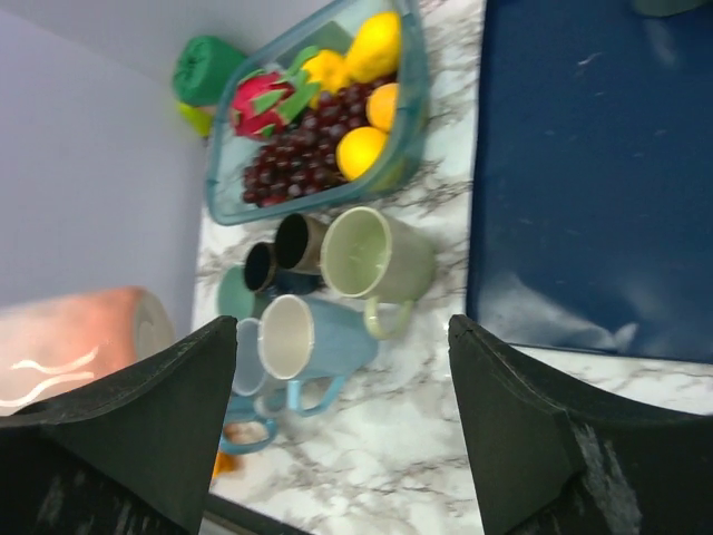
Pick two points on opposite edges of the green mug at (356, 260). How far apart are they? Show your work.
Real span ~ 11.3 cm
Endpoints: (323, 240), (419, 298)
Span in pixels = sqrt((419 - 323)**2 + (298 - 240)**2) = 112 px
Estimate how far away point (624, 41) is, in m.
0.368
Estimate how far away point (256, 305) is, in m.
0.563
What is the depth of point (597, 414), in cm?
6.6
